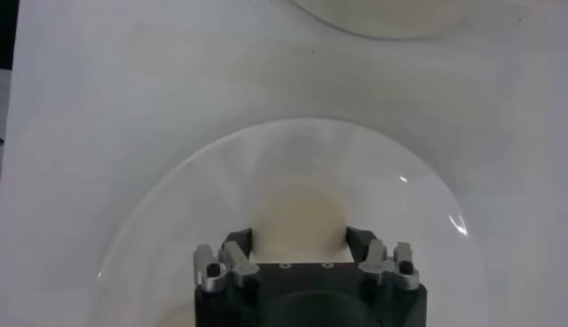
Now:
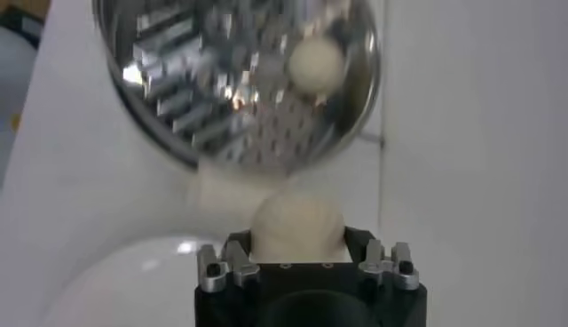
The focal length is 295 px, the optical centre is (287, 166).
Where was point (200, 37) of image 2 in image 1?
out of view
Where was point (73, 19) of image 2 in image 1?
out of view
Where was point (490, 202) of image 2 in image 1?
out of view
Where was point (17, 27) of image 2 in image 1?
out of view
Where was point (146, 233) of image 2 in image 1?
[260, 122]
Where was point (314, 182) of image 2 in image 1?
[522, 46]
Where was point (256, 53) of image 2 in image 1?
out of view
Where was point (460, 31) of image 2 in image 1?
out of view
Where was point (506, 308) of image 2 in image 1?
out of view
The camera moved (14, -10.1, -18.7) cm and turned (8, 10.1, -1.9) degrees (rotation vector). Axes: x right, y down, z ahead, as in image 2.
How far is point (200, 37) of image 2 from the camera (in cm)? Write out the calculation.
Same point in image 1: out of view, so can't triangulate
Estimated depth ≈ 33.8 cm
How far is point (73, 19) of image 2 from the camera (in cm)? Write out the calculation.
Same point in image 1: out of view, so can't triangulate
Estimated depth ≈ 42.6 cm
